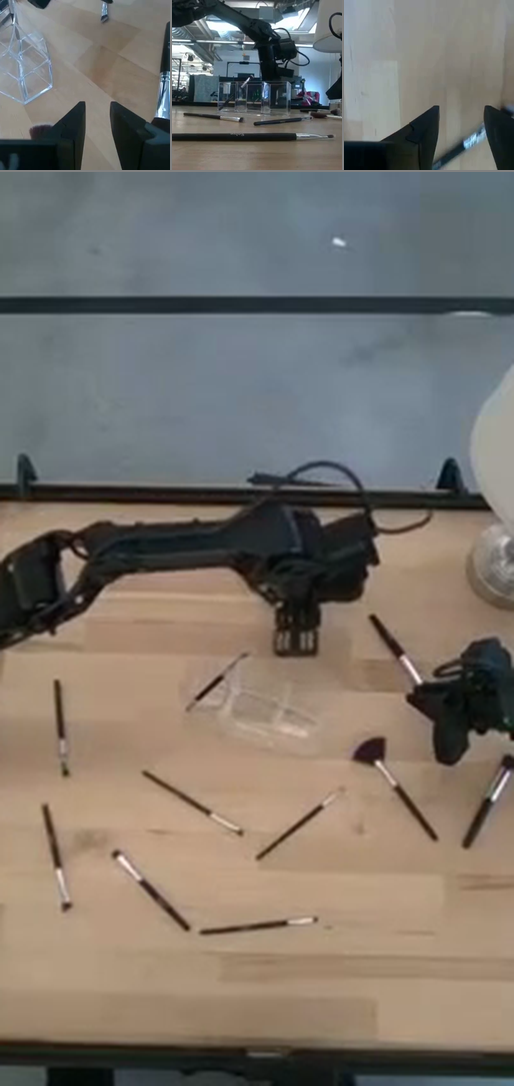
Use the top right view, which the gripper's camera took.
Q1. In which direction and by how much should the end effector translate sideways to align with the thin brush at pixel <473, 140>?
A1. Around 11 millimeters right.

